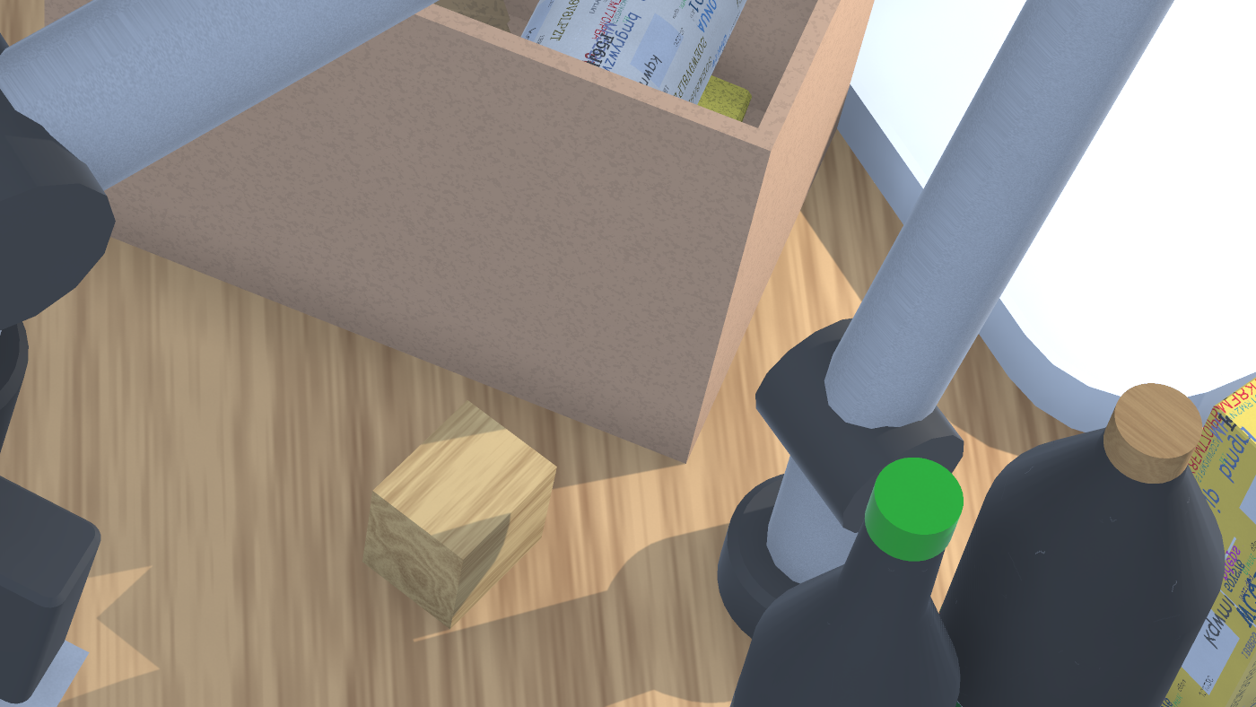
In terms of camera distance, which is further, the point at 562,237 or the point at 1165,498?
the point at 562,237

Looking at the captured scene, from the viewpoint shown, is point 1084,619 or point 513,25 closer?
point 1084,619

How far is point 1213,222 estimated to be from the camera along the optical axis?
66.52 inches

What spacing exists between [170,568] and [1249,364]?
472 millimetres

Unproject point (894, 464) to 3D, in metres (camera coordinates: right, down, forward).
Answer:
(0.088, 0.037, 1.231)

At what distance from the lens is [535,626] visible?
1.526 m

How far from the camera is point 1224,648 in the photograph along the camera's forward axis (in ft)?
4.868

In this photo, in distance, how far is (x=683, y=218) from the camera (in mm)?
1452

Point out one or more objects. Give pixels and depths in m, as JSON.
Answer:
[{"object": "block", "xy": [458, 513], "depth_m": 1.487}]

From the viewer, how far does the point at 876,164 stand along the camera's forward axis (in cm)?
167.2

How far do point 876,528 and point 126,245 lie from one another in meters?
0.493

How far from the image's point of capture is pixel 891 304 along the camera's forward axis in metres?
1.382

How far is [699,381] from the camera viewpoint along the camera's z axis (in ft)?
5.026

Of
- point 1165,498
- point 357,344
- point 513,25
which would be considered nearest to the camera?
point 1165,498

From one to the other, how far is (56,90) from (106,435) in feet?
2.048

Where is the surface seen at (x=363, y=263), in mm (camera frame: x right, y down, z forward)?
(-110, -38, 1554)

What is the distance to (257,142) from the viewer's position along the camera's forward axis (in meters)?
1.515

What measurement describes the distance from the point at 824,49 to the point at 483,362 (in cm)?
21.8
